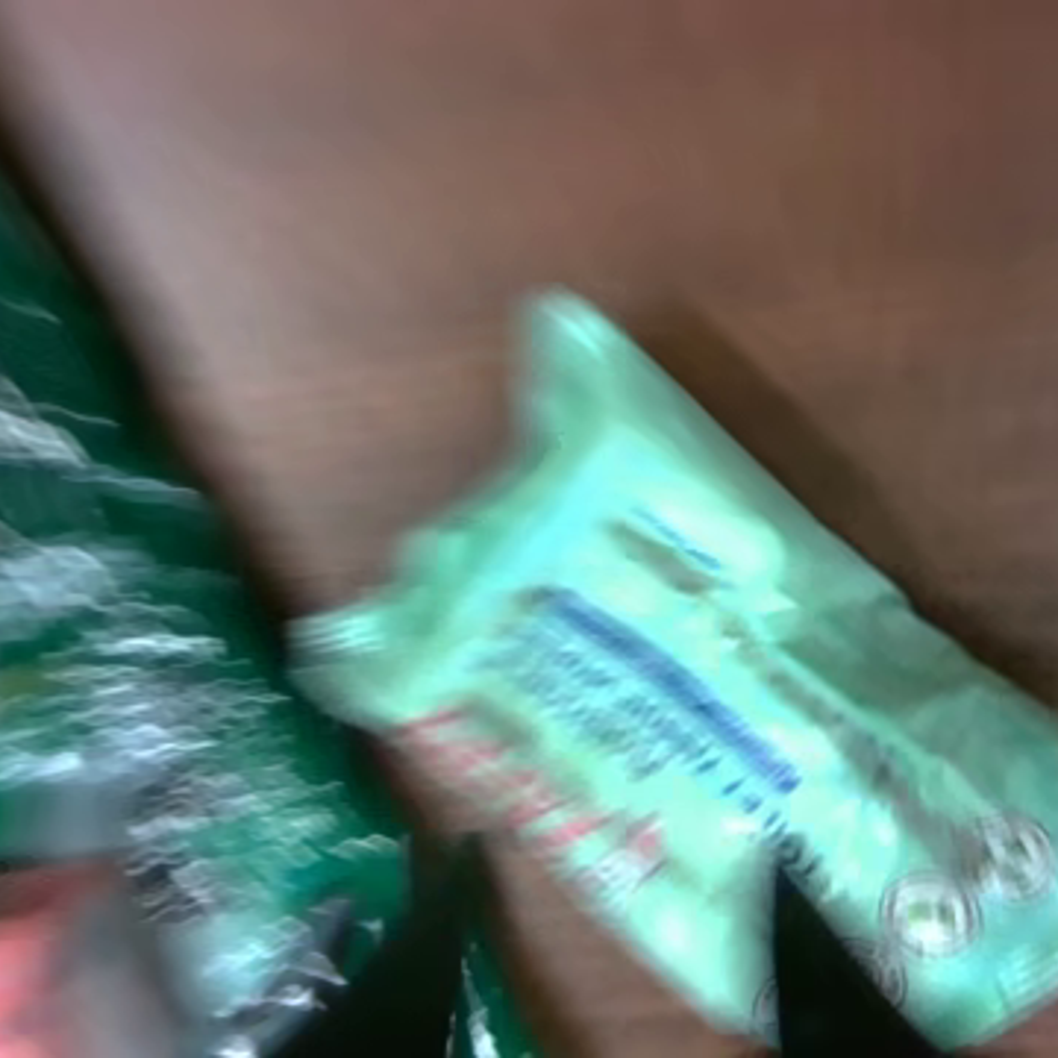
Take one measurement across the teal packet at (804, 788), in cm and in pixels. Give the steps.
True size ≈ 11.4 cm
Edges: (459, 508), (1054, 992)
Apparent size = √((1054 - 459)² + (992 - 508)²) = 767 px
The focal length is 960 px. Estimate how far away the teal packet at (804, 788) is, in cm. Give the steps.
Distance from the camera = focal length × true size / apparent size = 960 × 11.4 / 767 = 14.3 cm
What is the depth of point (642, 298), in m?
0.15
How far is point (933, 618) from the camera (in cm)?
15.9
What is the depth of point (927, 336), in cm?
14.8
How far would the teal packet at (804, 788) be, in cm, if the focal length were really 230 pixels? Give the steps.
Distance from the camera = focal length × true size / apparent size = 230 × 11.4 / 767 = 3.4 cm
